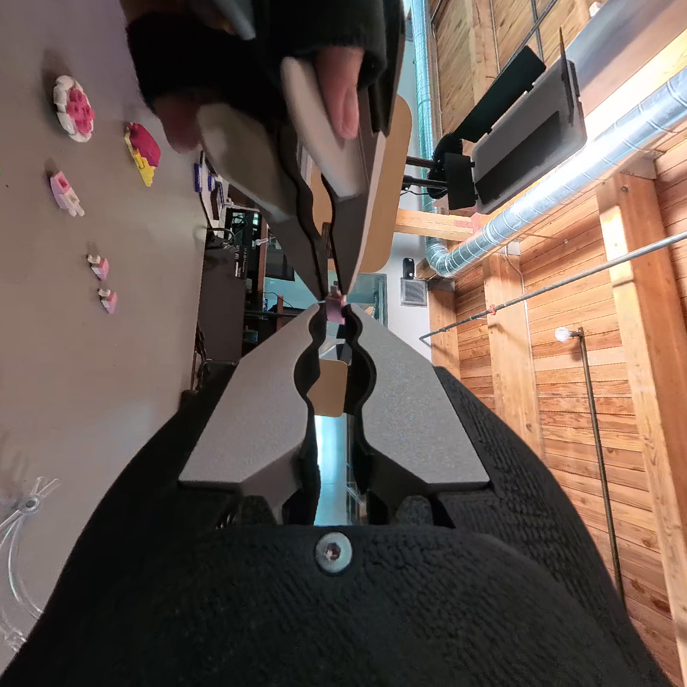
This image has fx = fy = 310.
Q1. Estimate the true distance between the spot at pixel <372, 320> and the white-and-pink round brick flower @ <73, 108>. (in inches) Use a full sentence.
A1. The white-and-pink round brick flower @ <73, 108> lies at a distance from the spot at pixel <372, 320> of about 7.4 inches.

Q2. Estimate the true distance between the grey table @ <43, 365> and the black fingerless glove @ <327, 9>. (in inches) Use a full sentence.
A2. The black fingerless glove @ <327, 9> lies at a distance from the grey table @ <43, 365> of about 7.7 inches.

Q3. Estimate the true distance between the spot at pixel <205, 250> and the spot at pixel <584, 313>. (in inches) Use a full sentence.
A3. The spot at pixel <584, 313> lies at a distance from the spot at pixel <205, 250> of about 125.4 inches.

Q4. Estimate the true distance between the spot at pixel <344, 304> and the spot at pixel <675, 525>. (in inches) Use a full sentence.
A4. The spot at pixel <675, 525> lies at a distance from the spot at pixel <344, 304> of about 107.1 inches.

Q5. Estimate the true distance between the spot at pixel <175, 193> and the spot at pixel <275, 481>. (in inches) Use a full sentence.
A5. The spot at pixel <275, 481> lies at a distance from the spot at pixel <175, 193> of about 15.4 inches.

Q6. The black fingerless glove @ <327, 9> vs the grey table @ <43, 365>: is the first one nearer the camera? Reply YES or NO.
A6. YES.

